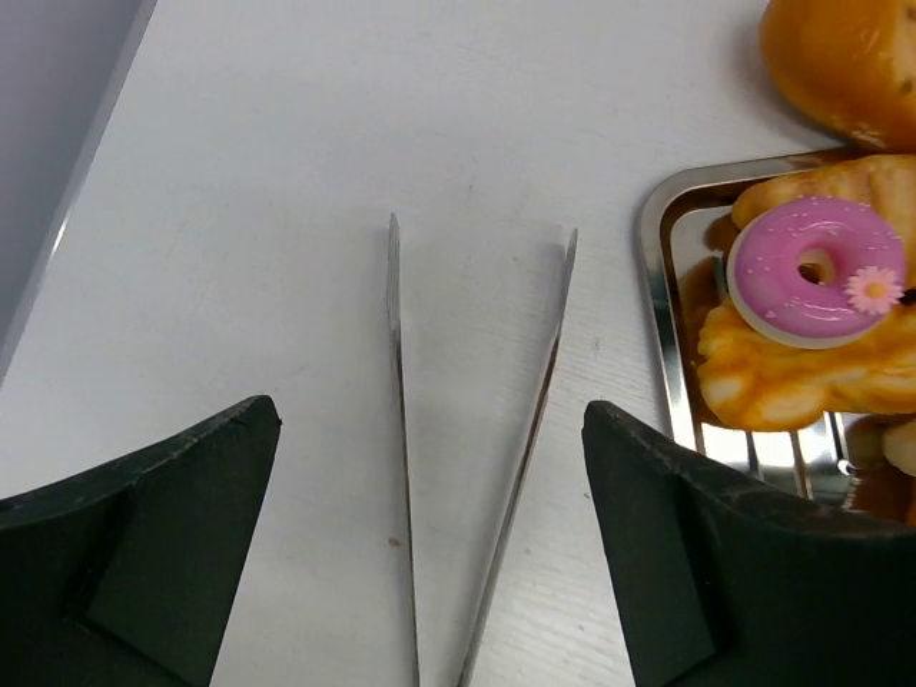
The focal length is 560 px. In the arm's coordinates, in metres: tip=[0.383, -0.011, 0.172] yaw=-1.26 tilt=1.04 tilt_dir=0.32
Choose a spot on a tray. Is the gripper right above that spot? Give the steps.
Tray: at (689, 229)
Spot straight below the gripper: (448, 424)
Offset right in the image ≈ 0.134 m
Offset up in the image ≈ 0.106 m
Image right, in the arm's axes = (cos(yaw), sin(yaw)) = (cos(-1.26), sin(-1.26)) = (0.306, -0.952)
Image up, in the arm's axes = (-sin(yaw), cos(yaw)) = (0.952, 0.306)
Move = offset right × image right + offset up × image up = 0.134 × (0.306, -0.952) + 0.106 × (0.952, 0.306) = (0.142, -0.095) m
Target = tip + move = (0.383, -0.011) + (0.142, -0.095) = (0.525, -0.106) m
Length of the move = √(0.142² + (-0.095)²) = 0.171 m
Lined up (within 0.02 m)? 0.171 ≥ 0.02, so no
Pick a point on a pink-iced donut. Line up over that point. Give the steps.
Pink-iced donut: at (835, 235)
Spot straight below the gripper: (448, 424)
Offset right in the image ≈ 0.170 m
Offset up in the image ≈ 0.079 m
Image right, in the arm's axes = (cos(yaw), sin(yaw)) = (cos(-1.26), sin(-1.26)) = (0.306, -0.952)
Image up, in the arm's axes = (-sin(yaw), cos(yaw)) = (0.952, 0.306)
Move = offset right × image right + offset up × image up = 0.170 × (0.306, -0.952) + 0.079 × (0.952, 0.306) = (0.127, -0.138) m
Target = tip + move = (0.383, -0.011) + (0.127, -0.138) = (0.510, -0.149) m
Length of the move = √(0.127² + (-0.138)²) = 0.188 m
Lined up before moving (within 0.02 m)? 0.188 ≥ 0.02, so no
